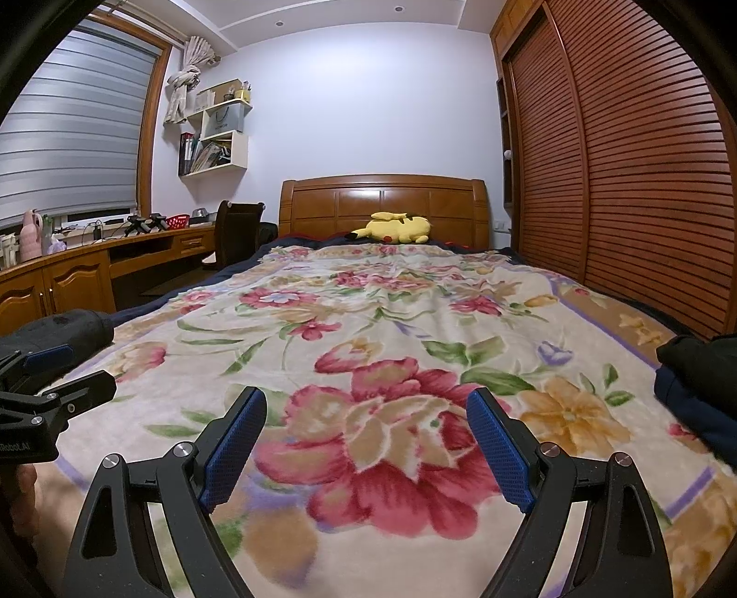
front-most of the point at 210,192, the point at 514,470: the point at 514,470
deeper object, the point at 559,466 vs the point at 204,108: the point at 204,108
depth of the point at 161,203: 1.7 meters
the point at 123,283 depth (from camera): 1.1 meters
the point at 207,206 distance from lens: 2.0 meters
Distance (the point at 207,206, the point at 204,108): 0.8 meters
